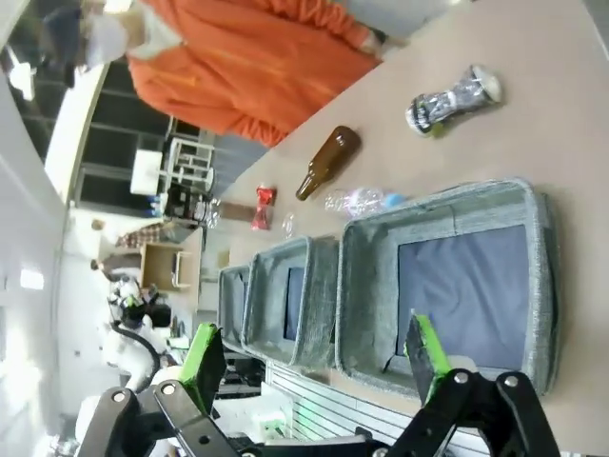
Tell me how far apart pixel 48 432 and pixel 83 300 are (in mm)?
2135

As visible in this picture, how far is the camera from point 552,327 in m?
0.26

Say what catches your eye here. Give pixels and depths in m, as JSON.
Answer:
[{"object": "dark can", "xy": [455, 100], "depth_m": 0.386}]

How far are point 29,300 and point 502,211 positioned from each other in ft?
15.72

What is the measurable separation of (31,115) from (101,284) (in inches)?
108.42

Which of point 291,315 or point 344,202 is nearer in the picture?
point 344,202

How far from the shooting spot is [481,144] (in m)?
0.39

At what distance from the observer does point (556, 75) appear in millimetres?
295

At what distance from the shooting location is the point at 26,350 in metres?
3.10

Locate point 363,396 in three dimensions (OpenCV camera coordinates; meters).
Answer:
(0.098, 0.263, 0.519)

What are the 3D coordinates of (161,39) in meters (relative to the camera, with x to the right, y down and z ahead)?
(-0.380, -0.520, 0.766)

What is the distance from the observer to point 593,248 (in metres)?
0.26

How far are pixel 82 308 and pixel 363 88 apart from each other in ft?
17.66

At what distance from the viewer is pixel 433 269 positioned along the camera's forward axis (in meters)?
0.43

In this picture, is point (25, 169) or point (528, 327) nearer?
point (528, 327)

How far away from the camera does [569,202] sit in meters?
0.28

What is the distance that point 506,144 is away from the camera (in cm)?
35.9

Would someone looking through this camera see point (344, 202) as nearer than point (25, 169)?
Yes
